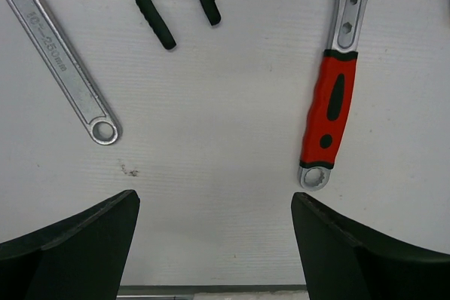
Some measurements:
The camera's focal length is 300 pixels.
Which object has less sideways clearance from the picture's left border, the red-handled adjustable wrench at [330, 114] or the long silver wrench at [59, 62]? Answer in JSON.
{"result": "the long silver wrench"}

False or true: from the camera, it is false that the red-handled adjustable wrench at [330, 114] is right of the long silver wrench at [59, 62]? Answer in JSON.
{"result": "false"}

